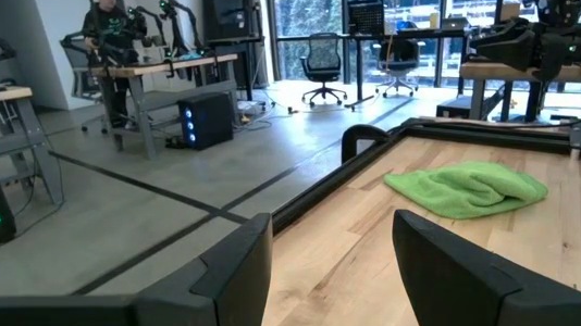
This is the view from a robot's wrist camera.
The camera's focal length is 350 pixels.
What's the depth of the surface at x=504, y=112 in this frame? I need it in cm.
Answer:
268.6 cm
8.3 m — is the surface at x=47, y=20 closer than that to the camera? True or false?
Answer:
true
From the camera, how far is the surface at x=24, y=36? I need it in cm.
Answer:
540.9 cm
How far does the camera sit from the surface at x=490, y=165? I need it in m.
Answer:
0.498 m
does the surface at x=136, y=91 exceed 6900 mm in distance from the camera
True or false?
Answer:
false
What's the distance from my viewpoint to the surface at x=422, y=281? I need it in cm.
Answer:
8.5 cm
